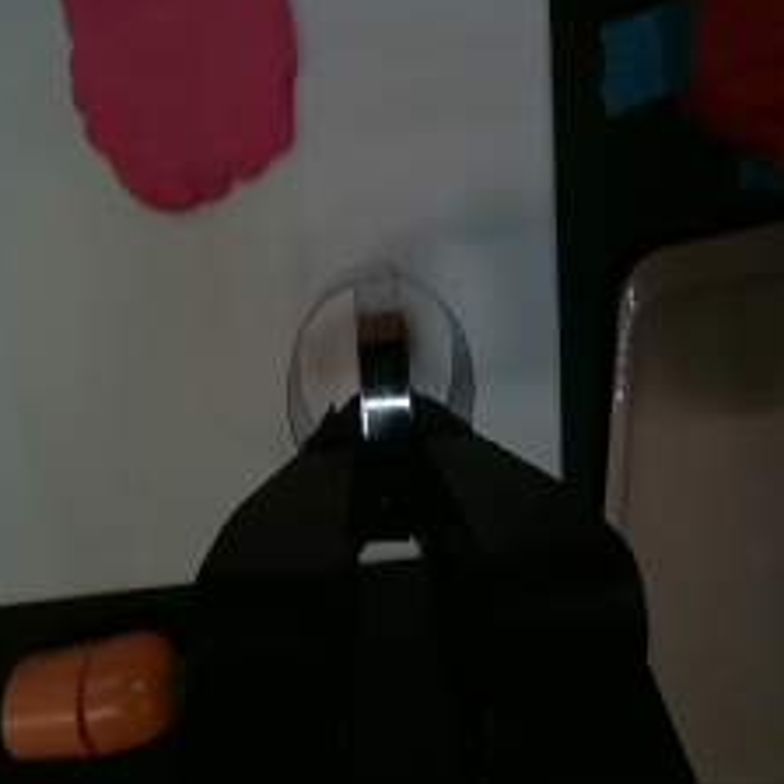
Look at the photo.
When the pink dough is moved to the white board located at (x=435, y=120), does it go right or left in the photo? right
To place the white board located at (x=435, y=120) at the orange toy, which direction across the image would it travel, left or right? left
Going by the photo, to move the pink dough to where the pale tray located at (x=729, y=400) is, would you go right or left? right
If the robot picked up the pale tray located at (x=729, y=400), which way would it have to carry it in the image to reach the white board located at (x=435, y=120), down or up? up
